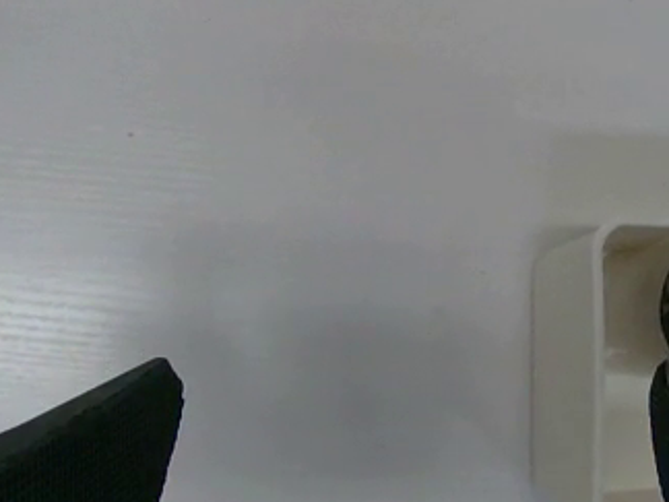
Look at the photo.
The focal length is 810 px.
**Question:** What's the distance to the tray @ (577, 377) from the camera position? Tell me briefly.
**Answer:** It's 13.4 inches away.

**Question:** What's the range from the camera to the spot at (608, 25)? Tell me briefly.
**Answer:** That's 17.1 inches.

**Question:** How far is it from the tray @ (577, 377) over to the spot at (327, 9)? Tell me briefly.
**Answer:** Roughly 8.4 inches.

